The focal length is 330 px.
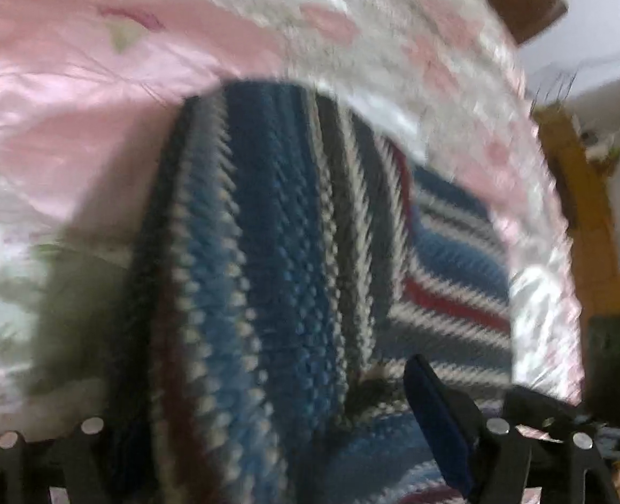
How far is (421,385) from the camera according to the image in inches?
3.79

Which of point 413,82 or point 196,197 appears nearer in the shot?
point 196,197

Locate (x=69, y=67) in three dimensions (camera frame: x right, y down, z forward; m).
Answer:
(-0.103, -0.084, 0.098)

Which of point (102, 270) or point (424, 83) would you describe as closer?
point (102, 270)

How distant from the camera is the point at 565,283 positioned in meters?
0.682

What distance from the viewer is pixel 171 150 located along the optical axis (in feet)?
0.389

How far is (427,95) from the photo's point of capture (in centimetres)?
36.6

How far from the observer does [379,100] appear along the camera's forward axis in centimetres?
26.2

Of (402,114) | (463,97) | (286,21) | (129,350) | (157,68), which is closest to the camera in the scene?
(129,350)

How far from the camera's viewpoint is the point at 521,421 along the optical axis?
155 millimetres

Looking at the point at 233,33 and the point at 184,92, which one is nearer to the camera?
the point at 184,92

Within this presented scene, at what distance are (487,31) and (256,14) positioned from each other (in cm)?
113.7

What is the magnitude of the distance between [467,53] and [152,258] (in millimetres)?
805

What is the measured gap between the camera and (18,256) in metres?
0.079

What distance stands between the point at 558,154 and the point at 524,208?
5.512 ft

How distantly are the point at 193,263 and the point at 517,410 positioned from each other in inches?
7.89

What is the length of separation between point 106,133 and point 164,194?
42 mm

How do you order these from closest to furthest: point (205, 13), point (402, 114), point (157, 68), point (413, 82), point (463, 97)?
point (157, 68), point (205, 13), point (402, 114), point (413, 82), point (463, 97)

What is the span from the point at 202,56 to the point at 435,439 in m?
0.197

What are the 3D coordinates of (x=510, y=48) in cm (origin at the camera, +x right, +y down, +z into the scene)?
(81.9, -84.5, 96.7)

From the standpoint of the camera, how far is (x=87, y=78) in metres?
0.104

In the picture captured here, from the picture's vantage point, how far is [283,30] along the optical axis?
0.202 metres

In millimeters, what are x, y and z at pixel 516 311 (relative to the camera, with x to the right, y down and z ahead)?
(299, 79, 402)
